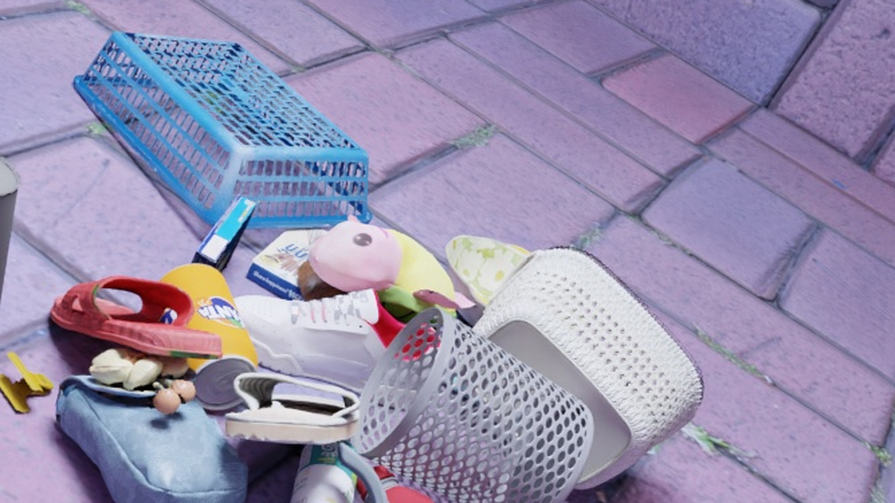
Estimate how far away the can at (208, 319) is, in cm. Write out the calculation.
Opposite edges: (189, 263), (233, 410)
Real size parallel to the image plane ≈ 15.0 cm
Size in pixels = √((233 - 189)² + (410 - 263)²) = 153 px
Focal length ≈ 1230 px
Depth = focal length · real size / size in pixels = 1230 · 15.0 / 153 = 120.6 cm
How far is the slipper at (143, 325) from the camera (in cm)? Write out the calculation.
Opposite edges: (51, 307), (222, 346)
Real size parallel to the image plane ≈ 16.0 cm
Size in pixels = √((222 - 51)² + (346 - 307)²) = 175 px
Depth = focal length · real size / size in pixels = 1230 · 16.0 / 175 = 112.5 cm
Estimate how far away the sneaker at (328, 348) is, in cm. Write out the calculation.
Opposite edges: (248, 332), (403, 327)
Real size parallel to the image plane ≈ 16.1 cm
Size in pixels = √((403 - 248)² + (332 - 327)²) = 155 px
Depth = focal length · real size / size in pixels = 1230 · 16.1 / 155 = 127.8 cm
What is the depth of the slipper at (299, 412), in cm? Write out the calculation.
Opposite edges: (224, 417), (357, 428)
Real size parallel to the image plane ≈ 11.8 cm
Size in pixels = √((357 - 224)² + (428 - 417)²) = 133 px
Depth = focal length · real size / size in pixels = 1230 · 11.8 / 133 = 109.1 cm
